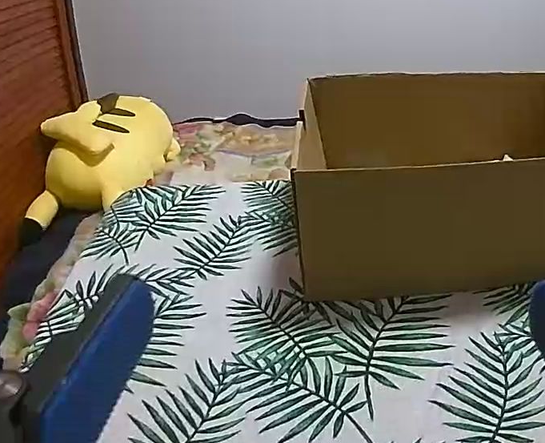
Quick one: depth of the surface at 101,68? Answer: Around 2169 millimeters.
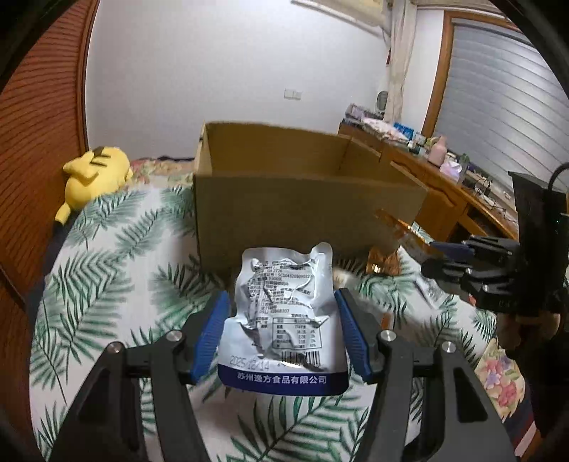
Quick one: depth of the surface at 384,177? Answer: Around 348 millimeters.
